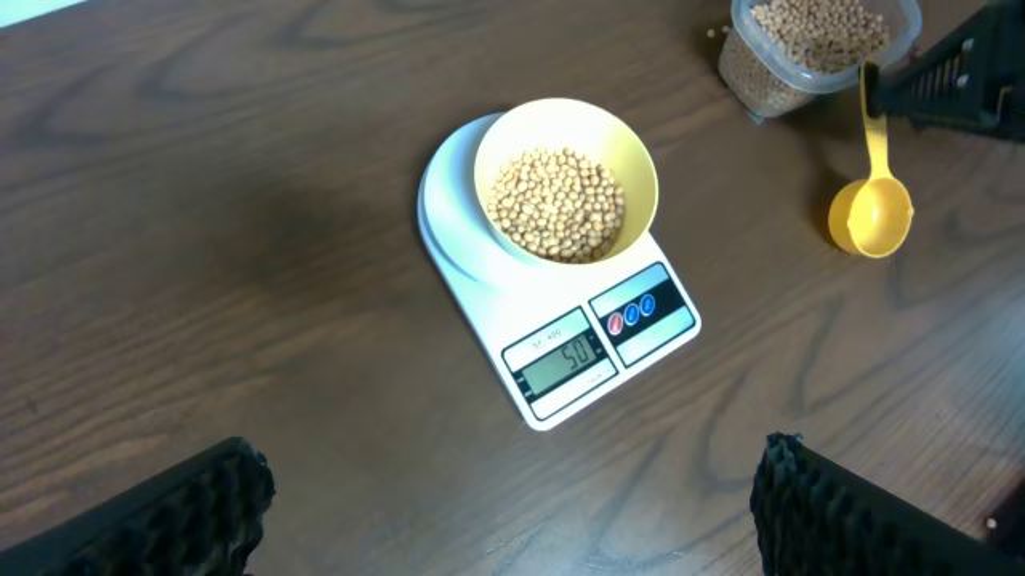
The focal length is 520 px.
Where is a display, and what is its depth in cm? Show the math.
Pixel: (570, 357)
Endpoints: (527, 383), (589, 346)
Span in the image = √((589 - 527)² + (383 - 346)²) = 72 px
Physical span ≈ 5.1 cm
Distance from the camera = focal length × physical span / span in the image = 520 × 5.1 / 72 = 36.8 cm
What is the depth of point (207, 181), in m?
0.384
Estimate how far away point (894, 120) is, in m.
0.496
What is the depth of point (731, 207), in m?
0.441
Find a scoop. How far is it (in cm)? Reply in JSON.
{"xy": [870, 210], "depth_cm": 42.8}
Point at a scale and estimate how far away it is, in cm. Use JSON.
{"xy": [578, 327], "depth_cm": 36.9}
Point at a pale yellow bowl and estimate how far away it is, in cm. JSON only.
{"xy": [556, 122], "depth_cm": 36.1}
